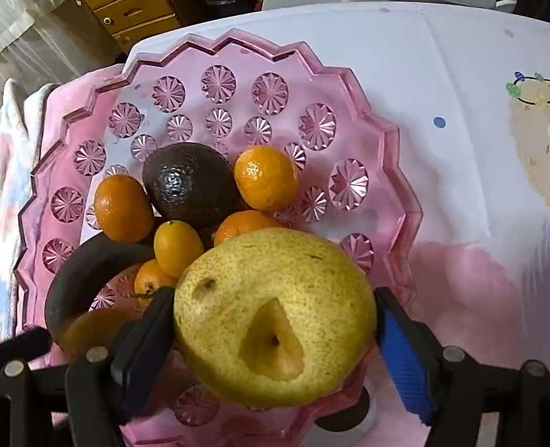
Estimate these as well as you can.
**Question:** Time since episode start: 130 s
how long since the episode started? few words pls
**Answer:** 130 s

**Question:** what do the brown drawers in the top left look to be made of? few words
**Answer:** Wood, by the look

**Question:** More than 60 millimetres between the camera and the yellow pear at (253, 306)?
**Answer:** yes

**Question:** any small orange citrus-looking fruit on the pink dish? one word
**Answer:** Yes

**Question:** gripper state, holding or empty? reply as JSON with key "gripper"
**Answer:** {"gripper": "holding"}

